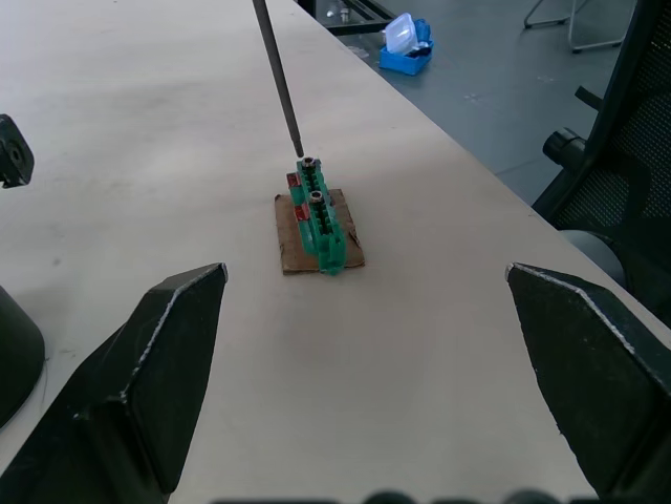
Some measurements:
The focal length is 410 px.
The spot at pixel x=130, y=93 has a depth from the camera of 22.8 centimetres.
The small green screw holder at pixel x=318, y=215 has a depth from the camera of 14.0 centimetres.
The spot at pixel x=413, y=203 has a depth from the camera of 16.8 centimetres.
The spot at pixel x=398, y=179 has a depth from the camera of 17.8 centimetres.
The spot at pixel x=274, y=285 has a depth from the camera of 13.8 centimetres.
